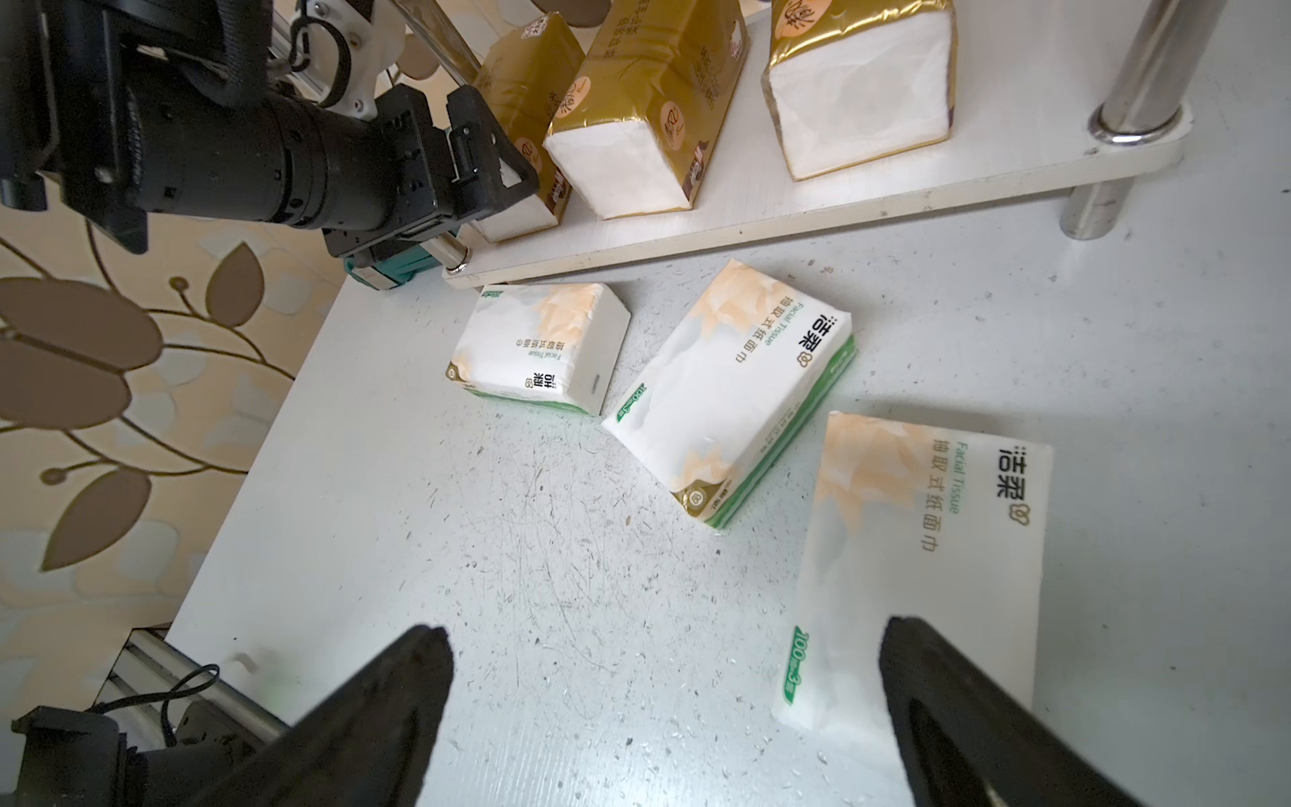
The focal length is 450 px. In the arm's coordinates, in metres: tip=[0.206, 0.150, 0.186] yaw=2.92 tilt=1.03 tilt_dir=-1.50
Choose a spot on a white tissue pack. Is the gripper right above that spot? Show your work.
White tissue pack: at (930, 508)
Where the gripper would land: (786, 655)
Offset right in the picture ≈ 0.068 m
Offset up in the picture ≈ 0.052 m
Picture right, in the arm's axes = (cos(yaw), sin(yaw)) = (cos(2.92), sin(2.92)) = (-0.976, 0.220)
Picture up, in the arm's axes = (-sin(yaw), cos(yaw)) = (-0.220, -0.976)
Move = offset right * picture right + offset up * picture up = 0.068 * (-0.976, 0.220) + 0.052 * (-0.220, -0.976) = (-0.078, -0.036) m
Target = tip + move = (0.206, 0.150) + (-0.078, -0.036) = (0.128, 0.114) m
Distance to move = sqrt((-0.078)^2 + (-0.036)^2) = 0.086 m
Lined up (within 0.02 m)? 0.086 >= 0.02, so no
